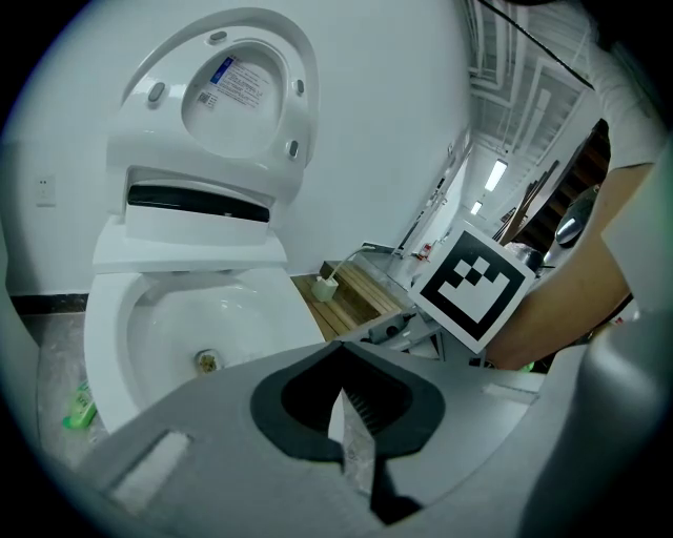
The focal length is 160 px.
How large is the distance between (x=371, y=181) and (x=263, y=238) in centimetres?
78.1

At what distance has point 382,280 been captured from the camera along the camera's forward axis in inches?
47.37

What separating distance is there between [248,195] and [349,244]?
0.890 meters

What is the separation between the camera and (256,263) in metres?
0.336

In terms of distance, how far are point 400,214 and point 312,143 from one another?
4.193ft

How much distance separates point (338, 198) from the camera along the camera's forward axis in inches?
31.31

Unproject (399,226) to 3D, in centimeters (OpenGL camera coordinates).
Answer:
(64.2, 40.7, -158.5)

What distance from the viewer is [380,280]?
1210mm

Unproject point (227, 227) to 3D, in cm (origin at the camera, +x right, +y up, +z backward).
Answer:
(-22.1, 7.6, -27.8)

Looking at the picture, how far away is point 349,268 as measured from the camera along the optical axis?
1142 mm

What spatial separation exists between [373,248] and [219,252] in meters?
1.368

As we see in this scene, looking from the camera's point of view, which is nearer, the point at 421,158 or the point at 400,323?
the point at 400,323

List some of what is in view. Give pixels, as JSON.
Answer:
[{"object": "sticker", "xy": [243, 82]}, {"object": "raised toilet lid", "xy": [200, 169]}]

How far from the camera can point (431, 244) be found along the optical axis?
361.1 cm

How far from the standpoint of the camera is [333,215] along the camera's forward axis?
33.75 inches

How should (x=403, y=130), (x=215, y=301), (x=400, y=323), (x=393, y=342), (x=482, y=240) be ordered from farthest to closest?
(x=403, y=130), (x=215, y=301), (x=400, y=323), (x=393, y=342), (x=482, y=240)

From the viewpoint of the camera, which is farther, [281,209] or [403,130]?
[403,130]

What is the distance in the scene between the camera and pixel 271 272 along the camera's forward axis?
367 millimetres
